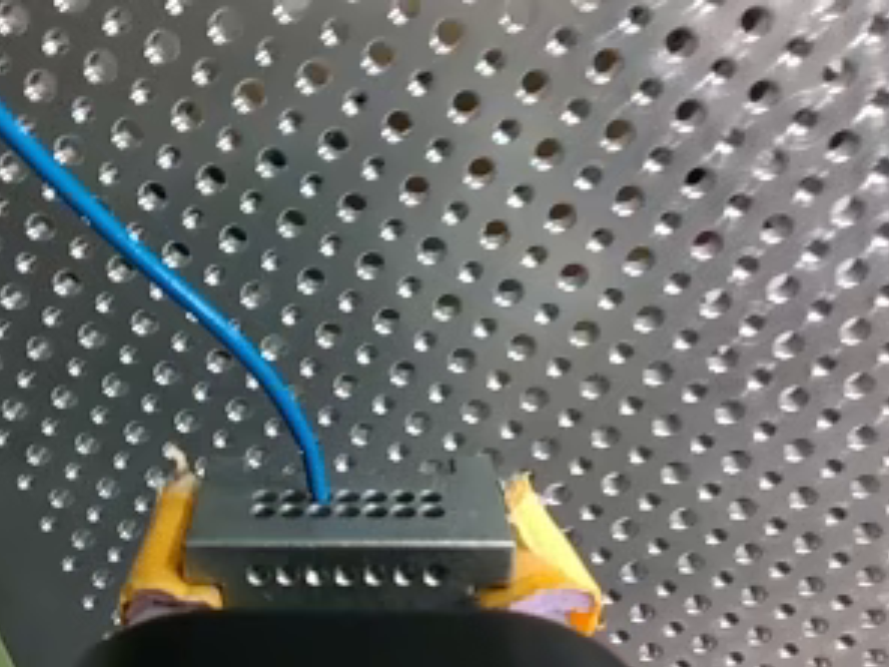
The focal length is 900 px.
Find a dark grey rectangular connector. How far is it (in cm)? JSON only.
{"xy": [406, 545], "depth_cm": 11.2}
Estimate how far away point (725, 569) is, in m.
0.332
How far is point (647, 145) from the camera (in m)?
0.264
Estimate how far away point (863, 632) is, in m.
0.339
